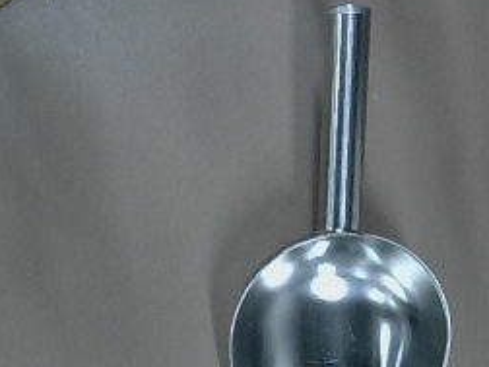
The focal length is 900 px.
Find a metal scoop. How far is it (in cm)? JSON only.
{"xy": [340, 331], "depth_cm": 39.2}
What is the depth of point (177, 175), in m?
0.42
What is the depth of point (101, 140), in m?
0.41
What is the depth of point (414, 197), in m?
0.43
